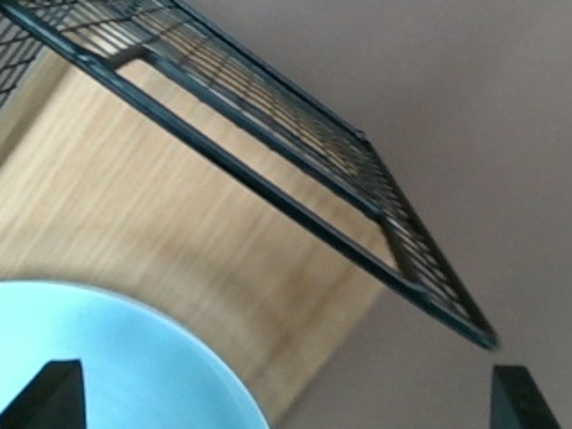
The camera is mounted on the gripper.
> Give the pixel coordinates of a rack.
(210, 102)
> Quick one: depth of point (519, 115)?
~41.4 cm
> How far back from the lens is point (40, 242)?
~26.4 cm
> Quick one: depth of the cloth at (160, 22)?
not in this picture
